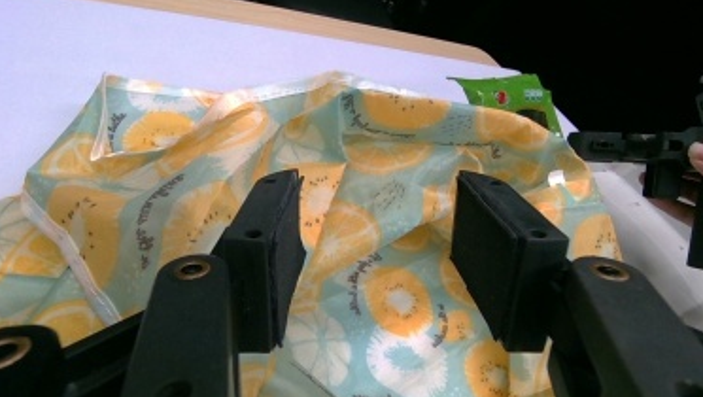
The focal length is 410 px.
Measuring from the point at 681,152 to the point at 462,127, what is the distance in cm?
21.9

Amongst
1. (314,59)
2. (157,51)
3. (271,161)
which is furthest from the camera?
(314,59)

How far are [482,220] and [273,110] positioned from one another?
0.112 m

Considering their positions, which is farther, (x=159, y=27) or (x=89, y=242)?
(x=159, y=27)

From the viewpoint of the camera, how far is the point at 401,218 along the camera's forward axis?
0.630 ft

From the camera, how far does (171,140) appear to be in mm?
248

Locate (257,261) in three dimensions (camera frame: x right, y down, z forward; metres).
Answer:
(-0.018, 0.012, 0.079)

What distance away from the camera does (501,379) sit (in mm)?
233

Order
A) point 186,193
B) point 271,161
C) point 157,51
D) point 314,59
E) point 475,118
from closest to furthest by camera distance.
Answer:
point 186,193, point 271,161, point 475,118, point 157,51, point 314,59

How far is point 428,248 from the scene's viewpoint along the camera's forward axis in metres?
0.277

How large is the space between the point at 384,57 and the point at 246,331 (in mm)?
435

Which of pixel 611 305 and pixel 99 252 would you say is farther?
pixel 99 252

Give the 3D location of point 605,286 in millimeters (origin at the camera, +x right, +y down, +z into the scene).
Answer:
(43, 15, 69)

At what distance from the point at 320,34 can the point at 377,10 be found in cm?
85.0

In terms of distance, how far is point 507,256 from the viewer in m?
0.083

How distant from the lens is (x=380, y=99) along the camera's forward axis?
200mm

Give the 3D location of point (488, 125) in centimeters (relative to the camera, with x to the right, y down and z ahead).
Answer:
(7.4, -3.9, 22.2)

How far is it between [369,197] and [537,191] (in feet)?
0.346

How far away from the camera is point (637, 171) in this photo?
50.9cm

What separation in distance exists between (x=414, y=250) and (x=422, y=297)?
0.105 ft

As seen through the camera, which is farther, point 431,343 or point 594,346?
point 431,343

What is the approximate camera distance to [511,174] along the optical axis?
24.6 cm

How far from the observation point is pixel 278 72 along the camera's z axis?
14.26 inches
